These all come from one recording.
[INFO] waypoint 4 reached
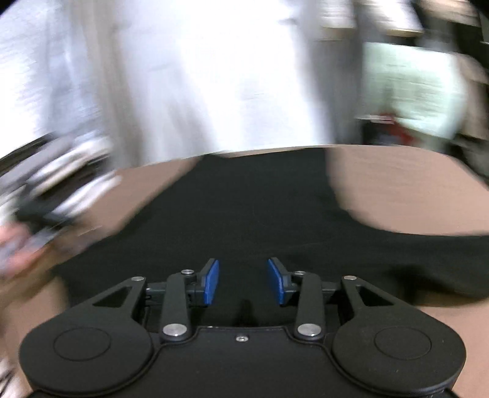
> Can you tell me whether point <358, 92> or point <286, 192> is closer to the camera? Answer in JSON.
{"value": "point <286, 192>"}
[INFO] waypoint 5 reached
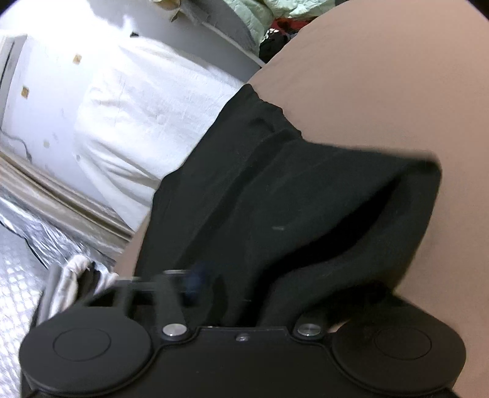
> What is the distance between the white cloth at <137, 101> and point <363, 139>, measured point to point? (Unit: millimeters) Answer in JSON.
{"value_mm": 864}
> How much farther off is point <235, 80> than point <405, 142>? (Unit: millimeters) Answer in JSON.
{"value_mm": 704}
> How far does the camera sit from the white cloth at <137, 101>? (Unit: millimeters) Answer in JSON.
{"value_mm": 740}
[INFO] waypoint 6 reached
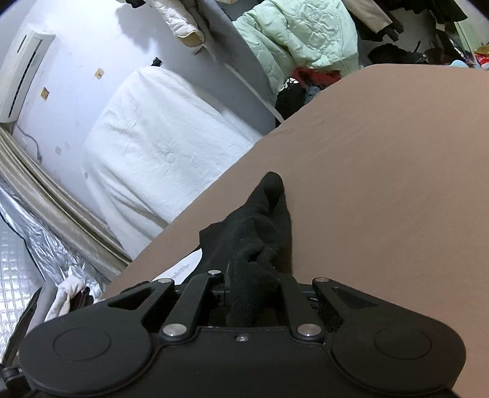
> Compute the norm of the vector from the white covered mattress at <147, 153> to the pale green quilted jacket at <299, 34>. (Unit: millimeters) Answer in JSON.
{"value_mm": 805}
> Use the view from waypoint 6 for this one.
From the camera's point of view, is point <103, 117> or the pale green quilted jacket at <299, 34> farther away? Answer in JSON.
{"value": "point <103, 117>"}
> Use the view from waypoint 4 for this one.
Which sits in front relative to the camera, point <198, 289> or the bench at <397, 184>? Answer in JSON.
{"value": "point <198, 289>"}
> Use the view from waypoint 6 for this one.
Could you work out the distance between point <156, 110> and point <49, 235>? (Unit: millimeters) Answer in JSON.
{"value_mm": 1050}
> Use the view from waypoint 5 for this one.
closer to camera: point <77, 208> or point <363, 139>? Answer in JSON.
{"value": "point <363, 139>"}
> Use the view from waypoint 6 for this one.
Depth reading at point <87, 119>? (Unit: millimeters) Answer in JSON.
{"value_mm": 1048}
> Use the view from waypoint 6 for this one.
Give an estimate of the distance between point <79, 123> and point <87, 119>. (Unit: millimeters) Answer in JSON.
{"value_mm": 69}
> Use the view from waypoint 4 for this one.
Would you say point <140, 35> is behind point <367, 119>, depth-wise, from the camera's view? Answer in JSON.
{"value": true}
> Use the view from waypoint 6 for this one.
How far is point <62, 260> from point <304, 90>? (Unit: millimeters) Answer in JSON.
{"value_mm": 1595}
